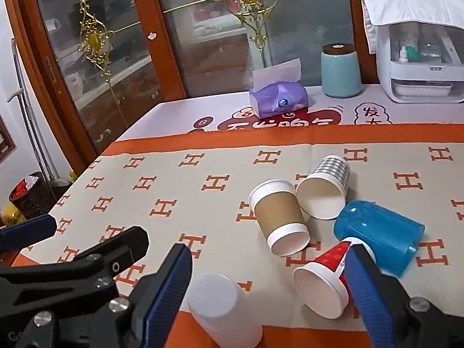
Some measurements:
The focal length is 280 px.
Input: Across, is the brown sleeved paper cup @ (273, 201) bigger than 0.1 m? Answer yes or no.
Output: no
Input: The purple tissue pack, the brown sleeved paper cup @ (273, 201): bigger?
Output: the purple tissue pack
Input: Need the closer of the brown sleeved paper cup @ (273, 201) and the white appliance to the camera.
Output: the brown sleeved paper cup
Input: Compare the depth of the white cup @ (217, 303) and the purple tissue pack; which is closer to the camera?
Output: the white cup
